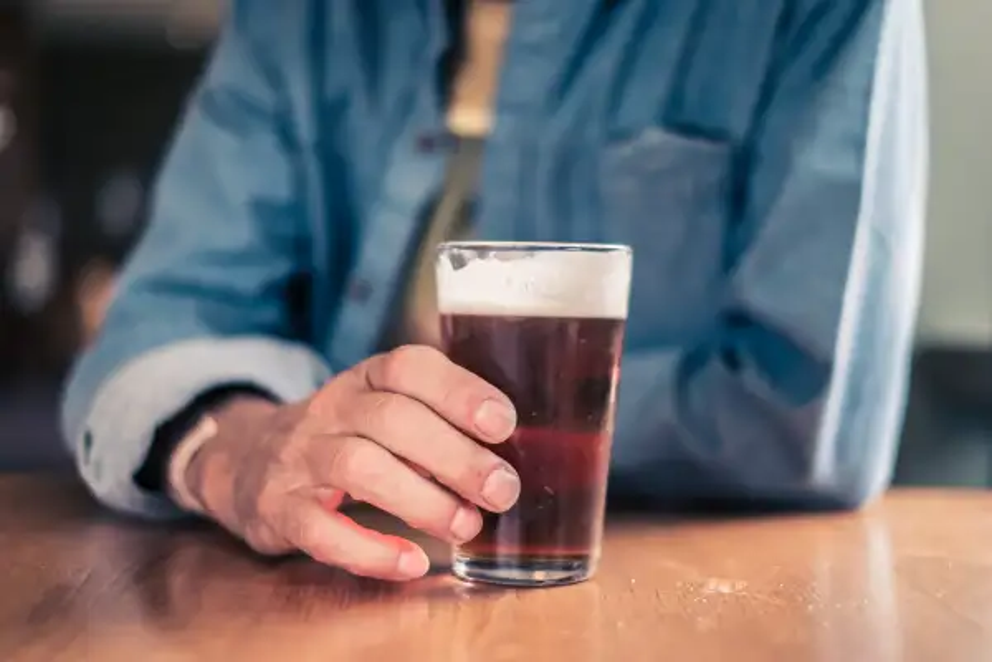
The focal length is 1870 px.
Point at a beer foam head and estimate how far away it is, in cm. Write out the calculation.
Pixel: (534, 280)
Edge pixels: (438, 278), (629, 282)
Apparent size = √((629 − 438)² + (282 − 278)²) = 191 px
True size ≈ 7.8 cm
Distance = focal length × true size / apparent size = 1870 × 7.8 / 191 = 76.4 cm
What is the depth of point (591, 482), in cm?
78.8
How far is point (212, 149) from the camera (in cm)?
123.7
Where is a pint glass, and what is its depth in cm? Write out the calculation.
Pixel: (549, 394)
Edge pixels: (536, 245), (549, 583)
Apparent size = √((549 − 536)² + (583 − 245)²) = 338 px
True size ≈ 14.0 cm
Distance = focal length × true size / apparent size = 1870 × 14.0 / 338 = 77.5 cm
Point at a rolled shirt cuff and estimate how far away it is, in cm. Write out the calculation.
Pixel: (167, 398)
Edge pixels: (78, 464), (300, 345)
Apparent size = √((300 − 78)² + (464 − 345)²) = 252 px
True size ≈ 13.4 cm
Distance = focal length × true size / apparent size = 1870 × 13.4 / 252 = 99.4 cm
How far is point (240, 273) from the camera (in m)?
1.217
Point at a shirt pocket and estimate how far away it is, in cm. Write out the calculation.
Pixel: (668, 229)
Edge pixels: (662, 129), (677, 341)
Apparent size = √((677 − 662)² + (341 − 129)²) = 213 px
True size ≈ 13.0 cm
Distance = focal length × true size / apparent size = 1870 × 13.0 / 213 = 114.1 cm
